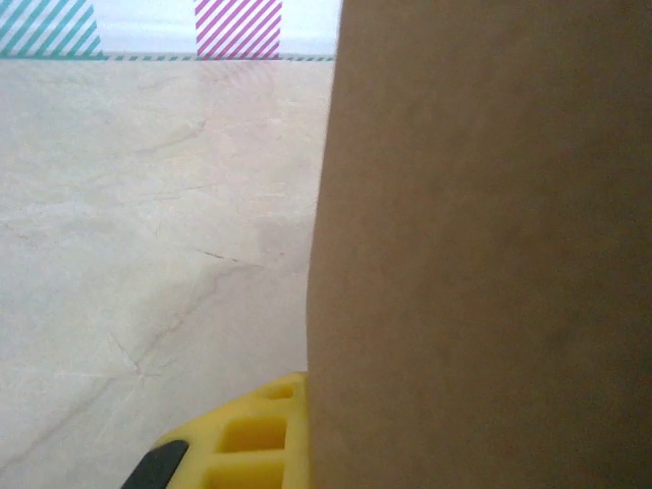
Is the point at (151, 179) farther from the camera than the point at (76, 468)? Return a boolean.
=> true
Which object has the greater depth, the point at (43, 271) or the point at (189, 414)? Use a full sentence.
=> Comparing how far the point at (43, 271) and the point at (189, 414) are from the camera, the farther is the point at (43, 271).
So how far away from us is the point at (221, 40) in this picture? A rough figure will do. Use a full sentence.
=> The camera sees the point at (221, 40) at a depth of 0.41m.
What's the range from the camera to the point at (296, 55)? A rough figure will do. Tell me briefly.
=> From the lens, the point at (296, 55) is about 0.45m away.
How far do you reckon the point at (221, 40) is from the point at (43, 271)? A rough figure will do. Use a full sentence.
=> The segment joining the point at (221, 40) and the point at (43, 271) has a length of 0.32m.
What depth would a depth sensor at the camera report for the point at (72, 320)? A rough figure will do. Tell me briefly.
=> The point at (72, 320) is at a depth of 0.17m.
